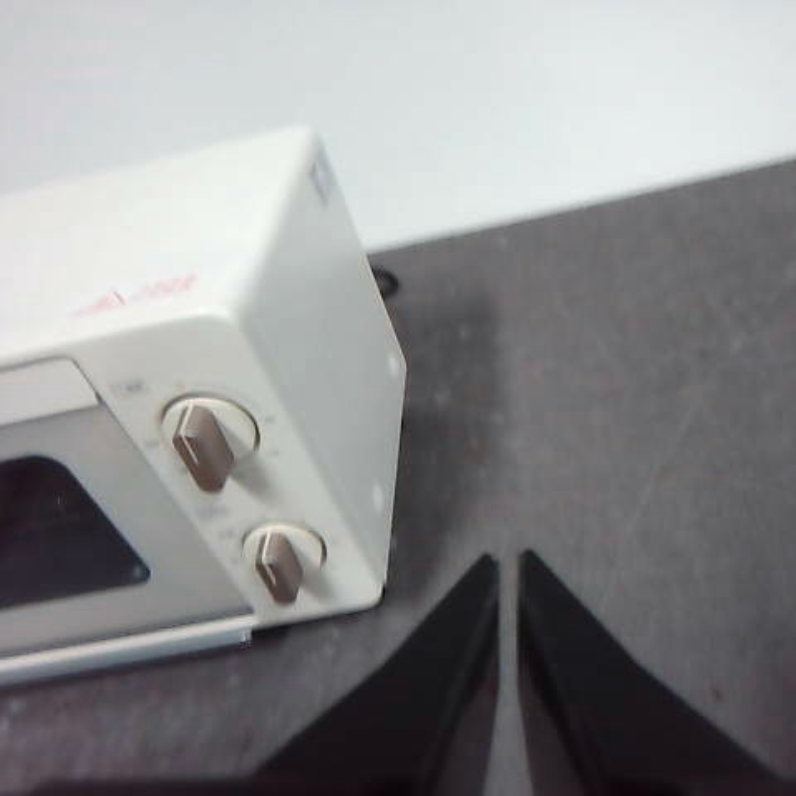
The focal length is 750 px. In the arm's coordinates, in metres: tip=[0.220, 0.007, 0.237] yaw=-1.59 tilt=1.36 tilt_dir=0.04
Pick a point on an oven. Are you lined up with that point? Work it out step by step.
Oven: at (178, 400)
Going straight down, the gripper lands: below the picture
Offset right in the picture: about -0.136 m
Offset up in the picture: about 0.148 m
Picture right, in the arm's axes = (cos(yaw), sin(yaw)) = (cos(-1.59), sin(-1.59)) = (-0.019, -1.000)
Picture up, in the arm's axes = (-sin(yaw), cos(yaw)) = (1.000, -0.019)
Move = offset right * picture right + offset up * picture up = -0.136 * (-0.019, -1.000) + 0.148 * (1.000, -0.019) = (0.151, 0.133) m
New position = tip + move = (0.220, 0.007) + (0.151, 0.133) = (0.371, 0.140) m
Distance to move = sqrt(0.151^2 + 0.133^2) = 0.201 m
Lined up (within 0.02 m)? 0.201 >= 0.02, so no
